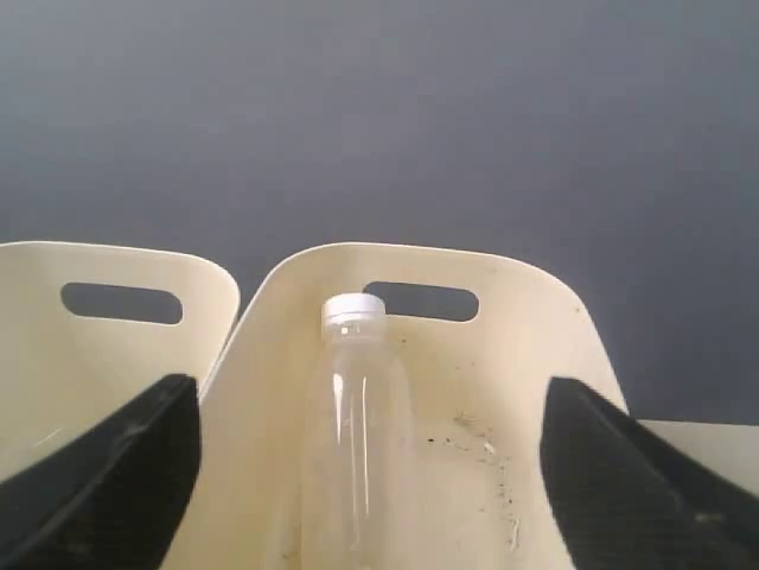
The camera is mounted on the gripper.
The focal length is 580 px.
1. If the left half of the photo were blacked out, could you still see the handle cutout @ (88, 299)? Answer in JSON.
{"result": "no"}
2. Compared with the left side of the image, does the right side show more or less of the handle cutout? Answer in JSON.
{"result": "less"}
